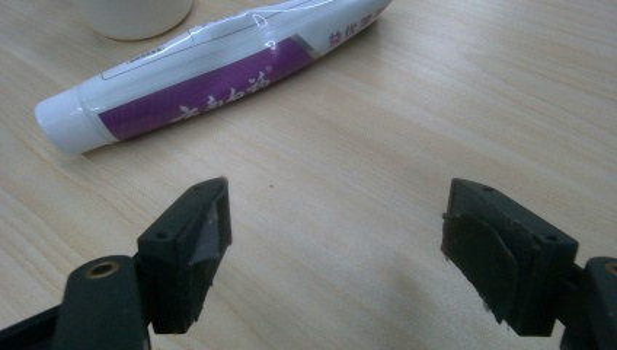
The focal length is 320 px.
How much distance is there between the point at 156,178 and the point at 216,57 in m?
0.066

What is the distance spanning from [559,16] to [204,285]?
263 millimetres

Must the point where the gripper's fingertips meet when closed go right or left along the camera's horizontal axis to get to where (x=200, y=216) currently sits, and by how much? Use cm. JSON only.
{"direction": "left", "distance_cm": 3.5}

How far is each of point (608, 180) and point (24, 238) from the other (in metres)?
0.272

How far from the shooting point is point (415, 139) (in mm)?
162

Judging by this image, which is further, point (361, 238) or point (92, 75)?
point (92, 75)

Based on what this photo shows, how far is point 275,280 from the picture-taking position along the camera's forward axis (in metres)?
0.130

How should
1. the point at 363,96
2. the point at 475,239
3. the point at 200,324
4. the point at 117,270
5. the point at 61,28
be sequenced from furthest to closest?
the point at 61,28 > the point at 363,96 > the point at 200,324 > the point at 475,239 > the point at 117,270

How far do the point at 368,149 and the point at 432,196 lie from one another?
0.038 meters

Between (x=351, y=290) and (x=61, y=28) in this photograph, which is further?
(x=61, y=28)

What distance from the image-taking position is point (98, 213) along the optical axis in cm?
14.5

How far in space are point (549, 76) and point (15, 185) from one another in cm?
29.0

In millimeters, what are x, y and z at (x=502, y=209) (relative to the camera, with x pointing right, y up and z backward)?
(47, -8, -75)

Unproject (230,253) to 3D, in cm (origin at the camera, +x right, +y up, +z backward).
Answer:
(-3.3, -3.3, -13.6)

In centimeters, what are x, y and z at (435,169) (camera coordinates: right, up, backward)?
(6.3, 0.3, -15.3)

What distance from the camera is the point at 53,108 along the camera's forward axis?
0.140 metres

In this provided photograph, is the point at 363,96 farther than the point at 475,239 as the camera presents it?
Yes

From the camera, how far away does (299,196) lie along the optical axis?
0.148 meters

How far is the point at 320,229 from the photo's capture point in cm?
14.0

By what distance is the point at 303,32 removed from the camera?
16.1cm

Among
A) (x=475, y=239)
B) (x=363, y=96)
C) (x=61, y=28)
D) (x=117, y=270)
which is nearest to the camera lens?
(x=117, y=270)

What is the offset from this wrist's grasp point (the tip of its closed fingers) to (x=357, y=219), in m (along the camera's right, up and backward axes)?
(0.013, -0.011, -0.030)

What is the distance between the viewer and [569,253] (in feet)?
0.207

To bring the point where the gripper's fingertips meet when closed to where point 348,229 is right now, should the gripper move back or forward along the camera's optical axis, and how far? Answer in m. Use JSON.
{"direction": "forward", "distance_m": 0.028}

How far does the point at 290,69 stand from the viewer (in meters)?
0.169

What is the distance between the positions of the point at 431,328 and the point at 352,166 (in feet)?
0.249

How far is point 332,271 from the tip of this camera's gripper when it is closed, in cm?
3.7
